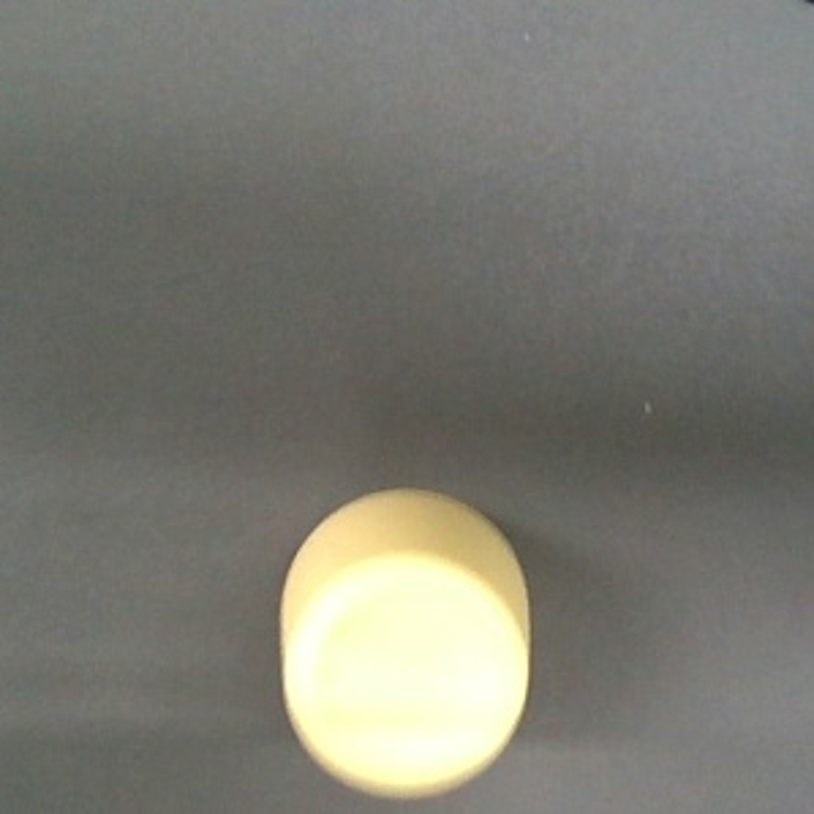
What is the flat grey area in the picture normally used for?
It serves as a surface for things to rest on.
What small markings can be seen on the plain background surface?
A couple of tiny pale specks
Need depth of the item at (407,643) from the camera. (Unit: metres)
0.239 m
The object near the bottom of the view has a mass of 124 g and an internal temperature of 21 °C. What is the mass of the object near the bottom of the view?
124 g
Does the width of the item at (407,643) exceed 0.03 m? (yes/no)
Yes
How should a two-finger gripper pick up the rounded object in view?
Centre the fingers on opposite sides of it and close them gently.
